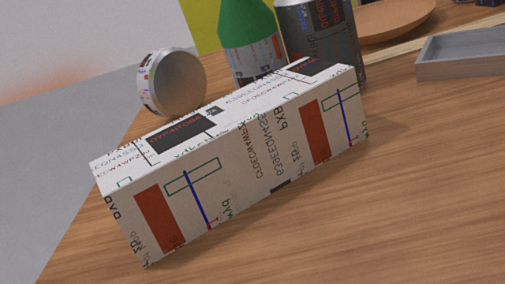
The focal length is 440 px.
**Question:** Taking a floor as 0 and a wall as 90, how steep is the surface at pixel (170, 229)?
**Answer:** 90°

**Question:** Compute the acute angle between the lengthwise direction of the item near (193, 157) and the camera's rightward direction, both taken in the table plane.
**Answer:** 28°

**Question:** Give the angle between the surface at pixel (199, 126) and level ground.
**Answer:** 0°

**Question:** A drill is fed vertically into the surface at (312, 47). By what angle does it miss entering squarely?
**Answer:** 90°

